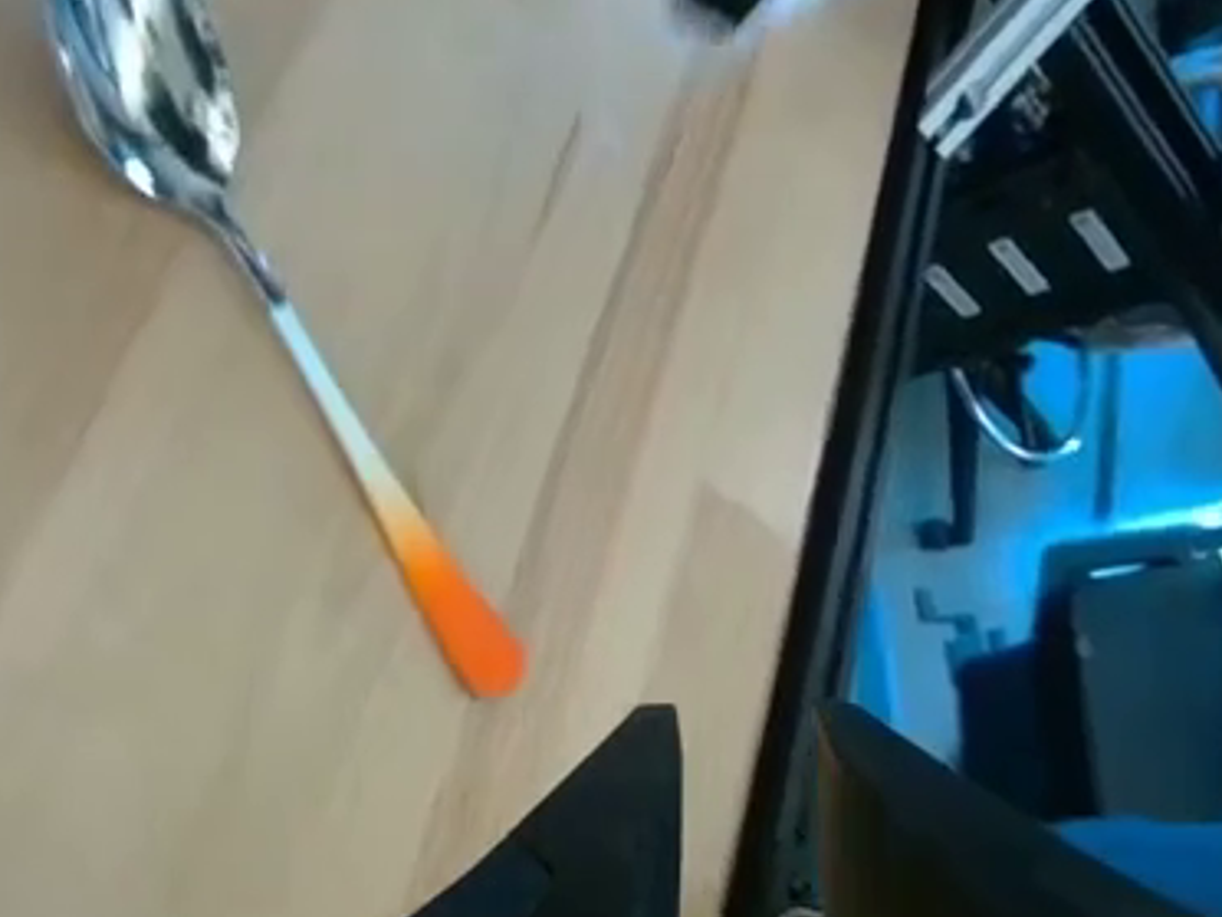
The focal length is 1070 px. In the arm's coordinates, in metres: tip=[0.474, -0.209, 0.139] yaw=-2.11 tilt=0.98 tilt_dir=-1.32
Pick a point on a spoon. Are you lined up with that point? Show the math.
Spoon: pixel (136, 37)
Where the gripper would land if it went straight down: (189, 811)
Error right in the image ~ -0.035 m
Error up in the image ~ 0.142 m
Image right, in the arm's axes = (cos(yaw), sin(yaw)) = (cos(-2.11), sin(-2.11)) = (-0.513, -0.858)
Image up, in the arm's axes = (-sin(yaw), cos(yaw)) = (0.858, -0.513)
Move = error right * image right + error up * image up = -0.035 * (-0.513, -0.858) + 0.142 * (0.858, -0.513) = (0.140, -0.043) m
Goal = tip + move = (0.474, -0.209) + (0.140, -0.043) = (0.614, -0.252) m
Length of the move = sqrt(0.140**2 + (-0.043)**2) = 0.146 m
Lined up (within 0.02 m)? 0.146 >= 0.02, so no
